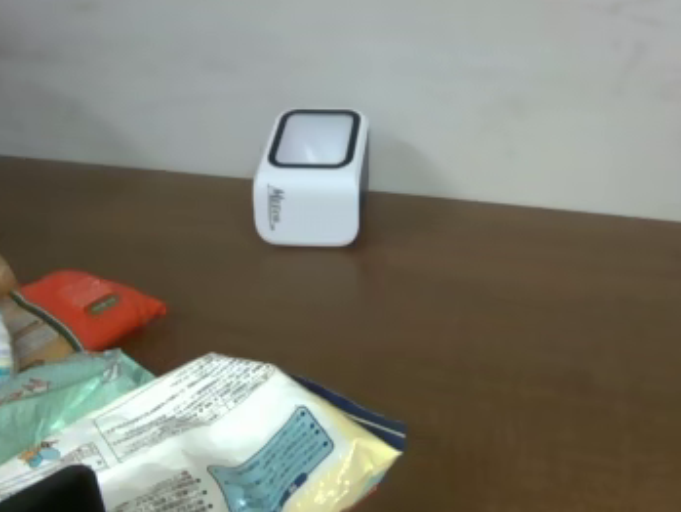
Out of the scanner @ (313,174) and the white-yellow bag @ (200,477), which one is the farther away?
The scanner.
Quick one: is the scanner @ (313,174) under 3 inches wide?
nope
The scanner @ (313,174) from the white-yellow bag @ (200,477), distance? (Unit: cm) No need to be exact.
approx 31 centimetres
